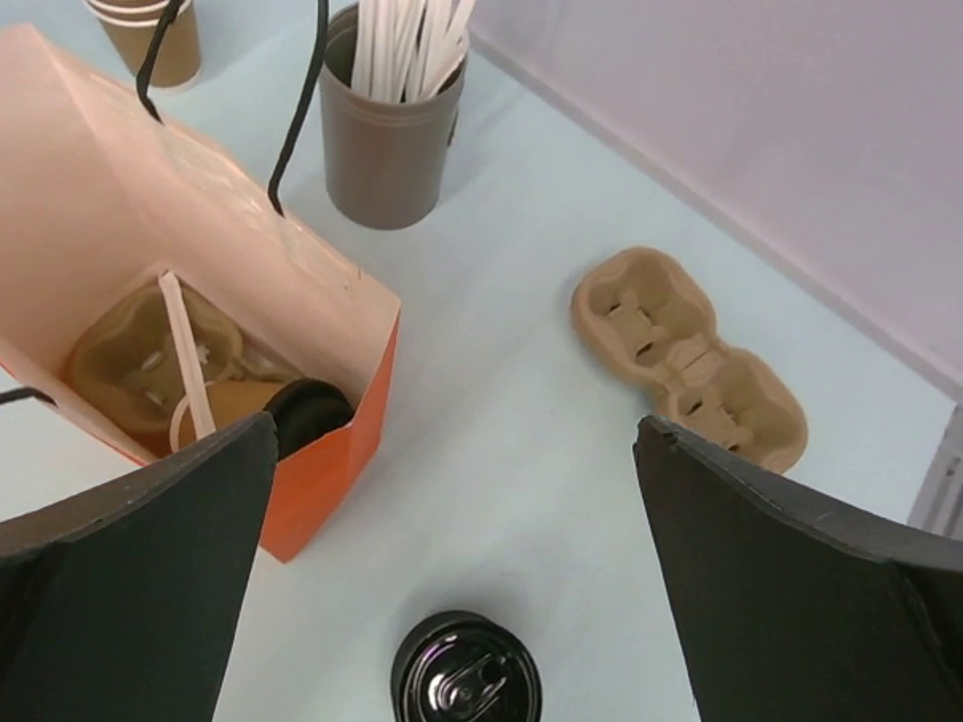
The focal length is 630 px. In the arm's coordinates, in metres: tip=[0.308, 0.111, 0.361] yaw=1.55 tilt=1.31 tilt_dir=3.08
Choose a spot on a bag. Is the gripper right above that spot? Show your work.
Bag: pixel (77, 198)
Going straight down, the gripper lands at: (384, 566)
Error right in the image ≈ -0.196 m
Error up in the image ≈ 0.187 m
Image right, in the arm's axes = (cos(yaw), sin(yaw)) = (cos(1.55), sin(1.55)) = (0.021, 1.000)
Image up, in the arm's axes = (-sin(yaw), cos(yaw)) = (-1.000, 0.021)
Move = error right × image right + error up × image up = -0.196 × (0.021, 1.000) + 0.187 × (-1.000, 0.021) = (-0.191, -0.192) m
Goal = tip + move = (0.308, 0.111) + (-0.191, -0.192) = (0.117, -0.081) m
Distance to move = √((-0.191)² + (-0.192)²) = 0.271 m
Lined up (within 0.02 m)? 0.271 ≥ 0.02, so no
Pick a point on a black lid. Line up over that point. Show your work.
Black lid: pixel (463, 674)
Going straight down, the gripper lands at: (384, 566)
Error right in the image ≈ 0.049 m
Error up in the image ≈ -0.069 m
Image right, in the arm's axes = (cos(yaw), sin(yaw)) = (cos(1.55), sin(1.55)) = (0.021, 1.000)
Image up, in the arm's axes = (-sin(yaw), cos(yaw)) = (-1.000, 0.021)
Move = error right × image right + error up × image up = 0.049 × (0.021, 1.000) + (-0.069) × (-1.000, 0.021) = (0.070, 0.048) m
Goal = tip + move = (0.308, 0.111) + (0.070, 0.048) = (0.378, 0.159) m
Distance to move = √(0.070² + 0.048²) = 0.085 m
Lined up already (within 0.02 m)? 0.085 ≥ 0.02, so no
